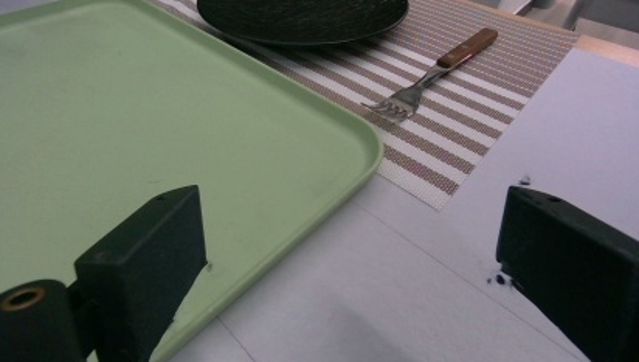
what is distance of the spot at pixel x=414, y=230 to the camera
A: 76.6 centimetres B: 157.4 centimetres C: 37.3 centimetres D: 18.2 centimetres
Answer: D
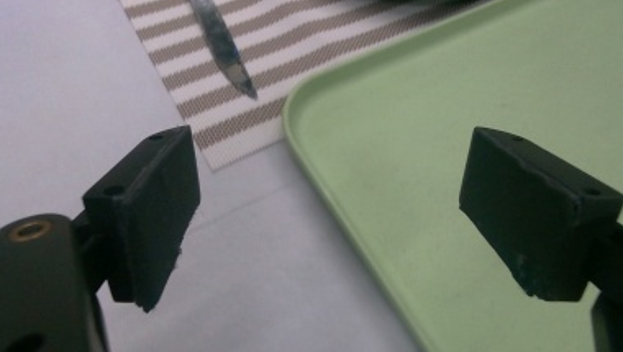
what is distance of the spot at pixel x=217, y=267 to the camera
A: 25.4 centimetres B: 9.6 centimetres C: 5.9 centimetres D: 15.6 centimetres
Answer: D
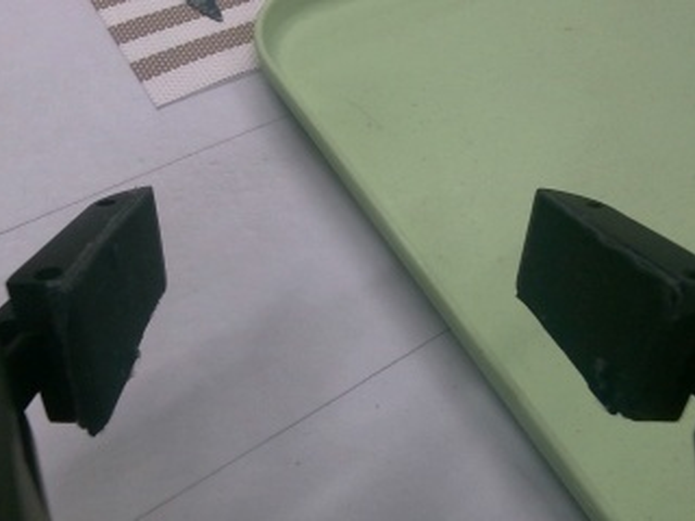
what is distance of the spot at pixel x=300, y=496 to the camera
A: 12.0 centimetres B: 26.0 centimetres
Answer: A
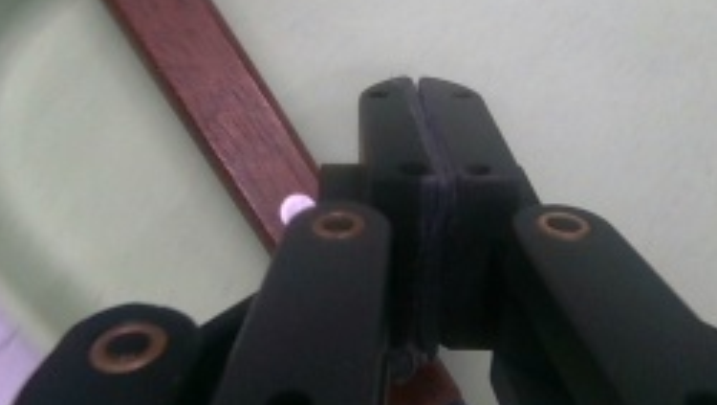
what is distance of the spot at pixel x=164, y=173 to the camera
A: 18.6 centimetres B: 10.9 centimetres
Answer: B
